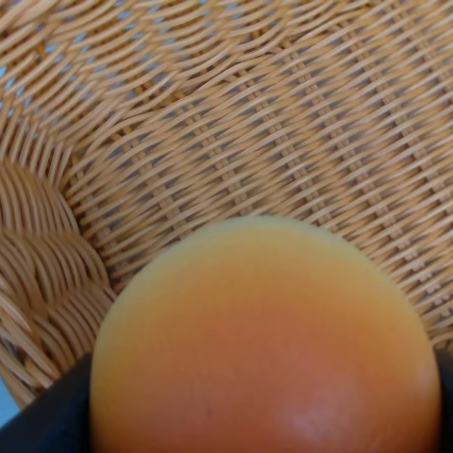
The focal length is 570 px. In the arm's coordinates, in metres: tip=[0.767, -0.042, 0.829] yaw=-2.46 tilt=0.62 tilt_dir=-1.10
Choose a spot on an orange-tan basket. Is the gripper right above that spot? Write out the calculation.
Orange-tan basket: pixel (111, 127)
Spot straight below the gripper: (263, 368)
Error right in the picture ≈ -0.041 m
Error up in the picture ≈ 0.082 m
Picture right, in the arm's axes = (cos(yaw), sin(yaw)) = (cos(-2.46), sin(-2.46)) = (-0.777, -0.630)
Picture up, in the arm's axes = (-sin(yaw), cos(yaw)) = (0.630, -0.777)
Move = error right · picture right + error up · picture up = -0.041 · (-0.777, -0.630) + 0.082 · (0.630, -0.777) = (0.084, -0.038) m
Target = tip + move = (0.767, -0.042) + (0.084, -0.038) = (0.851, -0.080) m
Length of the move = √(0.084² + (-0.038)²) = 0.092 m
Lined up (within 0.02 m)? 0.092 ≥ 0.02, so no
